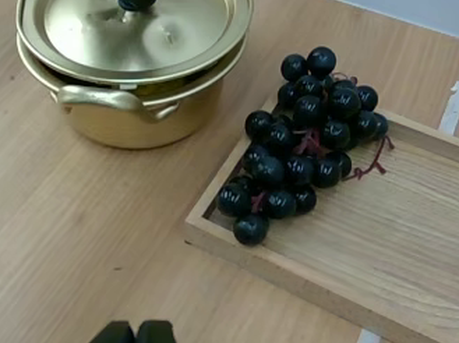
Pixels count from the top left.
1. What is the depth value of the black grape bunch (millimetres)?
367 mm from the camera.
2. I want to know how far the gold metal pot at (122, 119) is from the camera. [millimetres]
364 mm or so.
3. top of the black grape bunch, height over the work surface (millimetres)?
It reaches 63 mm.
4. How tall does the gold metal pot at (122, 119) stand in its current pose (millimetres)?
It's 92 mm tall.
